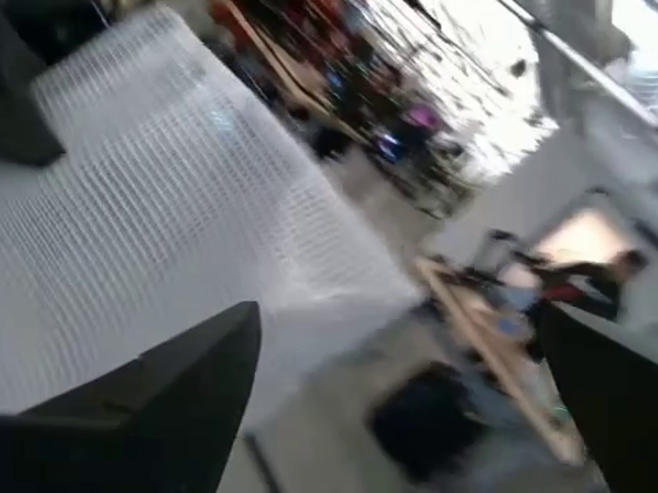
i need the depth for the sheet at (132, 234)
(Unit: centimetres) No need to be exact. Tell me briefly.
The camera is 17 cm from the sheet at (132, 234).
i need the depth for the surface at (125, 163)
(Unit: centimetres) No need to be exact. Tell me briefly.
The camera is 18 cm from the surface at (125, 163).
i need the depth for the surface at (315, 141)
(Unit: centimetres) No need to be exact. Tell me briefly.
The camera is 346 cm from the surface at (315, 141).
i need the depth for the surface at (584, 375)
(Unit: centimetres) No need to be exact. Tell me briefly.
The camera is 9 cm from the surface at (584, 375).
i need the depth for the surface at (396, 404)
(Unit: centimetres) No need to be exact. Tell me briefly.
The camera is 231 cm from the surface at (396, 404).
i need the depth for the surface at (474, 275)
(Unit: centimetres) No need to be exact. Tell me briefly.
The camera is 276 cm from the surface at (474, 275).
